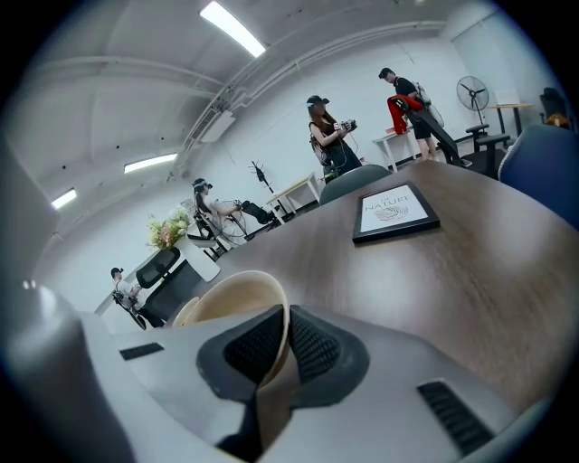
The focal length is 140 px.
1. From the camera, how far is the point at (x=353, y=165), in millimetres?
~1275 mm
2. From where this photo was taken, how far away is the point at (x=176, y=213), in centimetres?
~47.7 cm
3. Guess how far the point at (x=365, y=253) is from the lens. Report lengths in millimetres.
~209 mm
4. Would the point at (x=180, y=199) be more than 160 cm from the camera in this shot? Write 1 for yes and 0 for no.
1
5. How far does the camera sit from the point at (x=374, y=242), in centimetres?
~21.5 cm
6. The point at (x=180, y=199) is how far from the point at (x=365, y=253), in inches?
~178.8 in
